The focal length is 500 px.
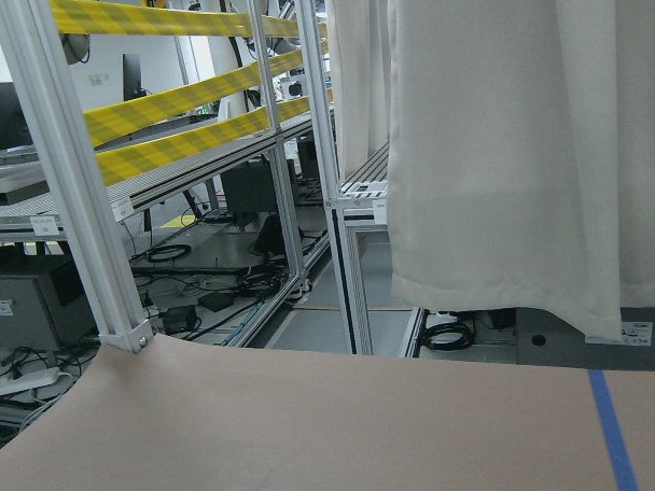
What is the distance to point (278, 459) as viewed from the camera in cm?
31.5

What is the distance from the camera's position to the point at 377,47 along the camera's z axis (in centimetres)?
136.8

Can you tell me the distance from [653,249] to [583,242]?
13.1 cm

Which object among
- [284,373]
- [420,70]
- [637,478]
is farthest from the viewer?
[420,70]

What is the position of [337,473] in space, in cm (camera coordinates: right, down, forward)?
(0.6, 13.6, 29.8)

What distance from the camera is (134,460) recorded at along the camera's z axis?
332mm

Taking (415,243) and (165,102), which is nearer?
(415,243)

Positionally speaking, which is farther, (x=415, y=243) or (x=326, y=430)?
(x=415, y=243)

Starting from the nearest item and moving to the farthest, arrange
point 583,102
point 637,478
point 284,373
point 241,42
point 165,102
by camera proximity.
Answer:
point 637,478 < point 284,373 < point 583,102 < point 165,102 < point 241,42

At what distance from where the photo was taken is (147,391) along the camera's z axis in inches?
15.80

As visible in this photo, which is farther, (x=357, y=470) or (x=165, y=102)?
(x=165, y=102)

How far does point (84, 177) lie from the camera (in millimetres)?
404

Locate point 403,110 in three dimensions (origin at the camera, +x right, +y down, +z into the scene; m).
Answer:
(0.135, -0.240, 0.889)

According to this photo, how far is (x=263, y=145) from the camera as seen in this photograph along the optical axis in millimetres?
2089

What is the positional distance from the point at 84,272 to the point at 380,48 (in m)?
1.176

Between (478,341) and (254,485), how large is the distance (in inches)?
59.28

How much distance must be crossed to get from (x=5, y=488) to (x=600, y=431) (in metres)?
0.376

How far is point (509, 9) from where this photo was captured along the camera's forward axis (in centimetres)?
81.1

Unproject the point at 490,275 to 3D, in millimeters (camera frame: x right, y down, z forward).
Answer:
(314, 57, 960)

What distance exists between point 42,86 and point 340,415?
0.324 metres

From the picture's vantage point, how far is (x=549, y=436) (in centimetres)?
29.8

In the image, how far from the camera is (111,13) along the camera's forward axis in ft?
4.435

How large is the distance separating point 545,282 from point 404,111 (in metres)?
0.414
